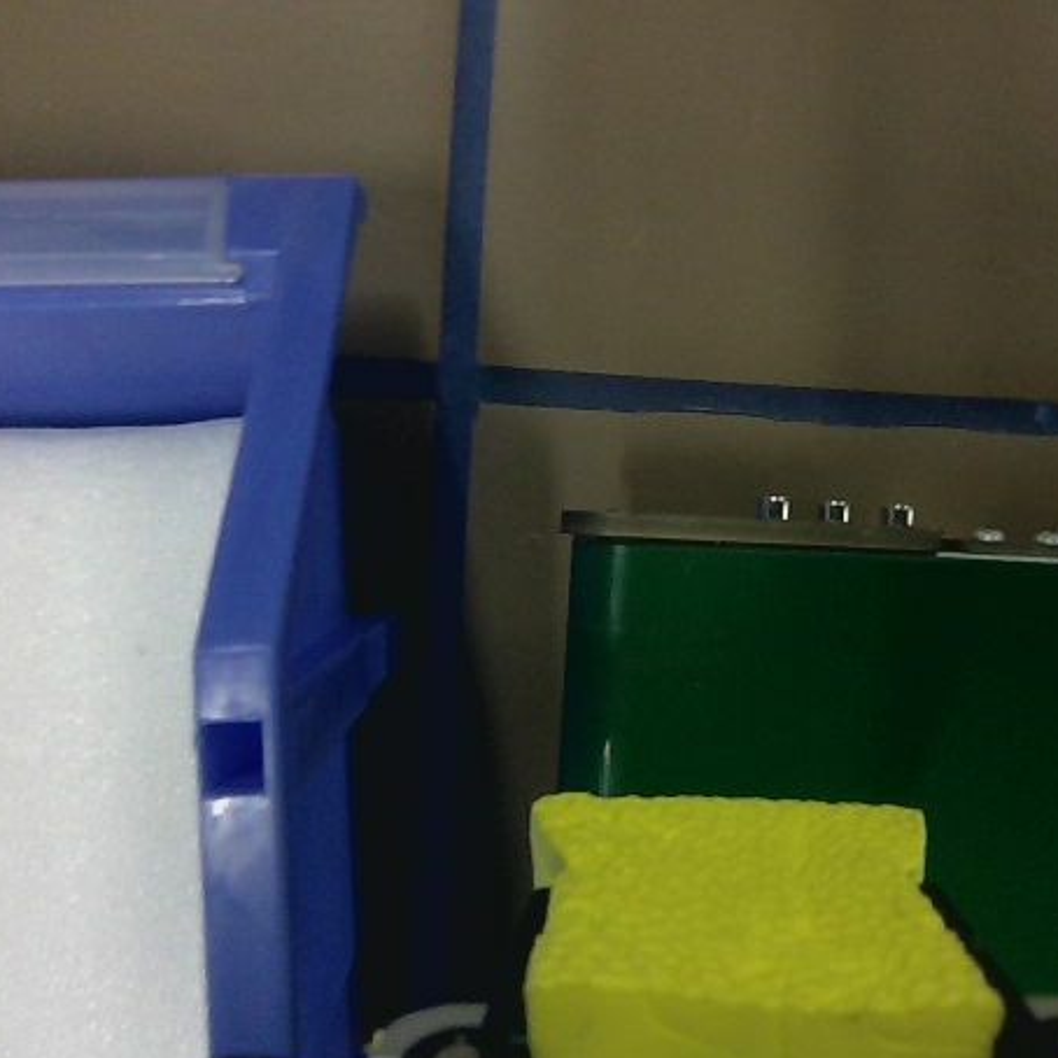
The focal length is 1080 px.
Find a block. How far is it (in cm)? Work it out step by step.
Pixel: (749, 942)
Edges: (530, 955), (970, 955)
Size in pixels = 970 − 530 = 440 px
Physical size ≈ 5.1 cm
Distance = focal length × physical size ÷ size in pixels = 1080 × 5.1 ÷ 440 = 12.5 cm
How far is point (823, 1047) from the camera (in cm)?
11.6
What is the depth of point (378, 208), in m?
0.286
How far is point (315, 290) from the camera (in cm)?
21.4
